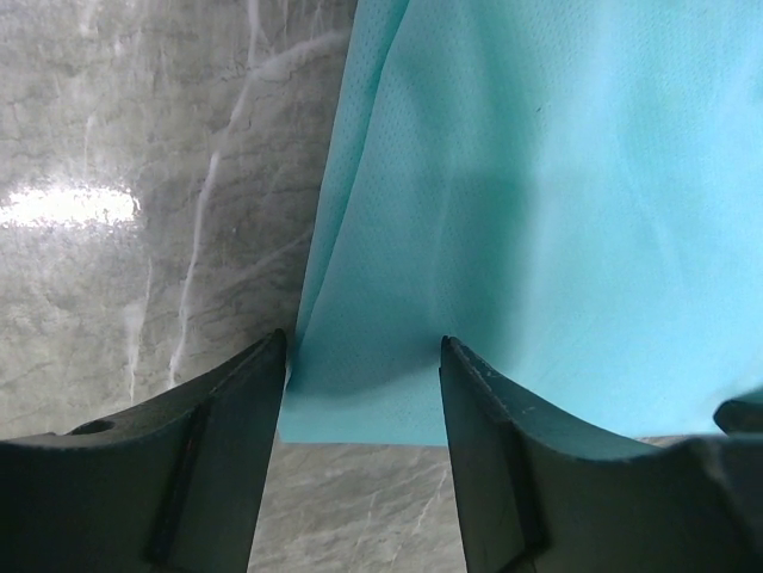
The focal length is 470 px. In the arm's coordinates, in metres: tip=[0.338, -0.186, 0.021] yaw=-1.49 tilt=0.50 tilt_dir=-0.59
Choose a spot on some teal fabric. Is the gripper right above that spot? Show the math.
Teal fabric: at (541, 193)
Where the gripper would land: (358, 339)
Gap right in the picture ≈ 0.056 m
Gap up in the picture ≈ 0.046 m
Picture right, in the arm's axes = (cos(yaw), sin(yaw)) = (cos(-1.49), sin(-1.49)) = (0.081, -0.997)
Picture up, in the arm's axes = (-sin(yaw), cos(yaw)) = (0.997, 0.081)
Move = gap right * picture right + gap up * picture up = 0.056 * (0.081, -0.997) + 0.046 * (0.997, 0.081) = (0.050, -0.052) m
Target = tip + move = (0.338, -0.186) + (0.050, -0.052) = (0.388, -0.238) m
Length of the move = sqrt(0.050^2 + (-0.052)^2) = 0.072 m
Lined up (within 0.02 m)? 0.072 >= 0.02, so no
